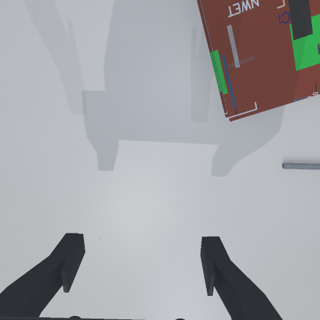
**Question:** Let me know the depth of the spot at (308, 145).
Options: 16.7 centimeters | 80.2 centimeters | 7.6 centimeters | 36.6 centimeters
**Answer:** 16.7 centimeters

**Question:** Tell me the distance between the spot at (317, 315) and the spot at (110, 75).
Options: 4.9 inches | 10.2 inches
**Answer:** 10.2 inches

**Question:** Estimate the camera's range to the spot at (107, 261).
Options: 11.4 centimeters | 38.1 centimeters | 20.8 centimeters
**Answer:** 20.8 centimeters

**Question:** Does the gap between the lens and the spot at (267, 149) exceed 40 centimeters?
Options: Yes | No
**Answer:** No

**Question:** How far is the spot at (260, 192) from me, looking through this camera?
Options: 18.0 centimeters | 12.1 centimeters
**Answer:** 18.0 centimeters

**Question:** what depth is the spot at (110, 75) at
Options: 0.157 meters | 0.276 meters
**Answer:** 0.157 meters

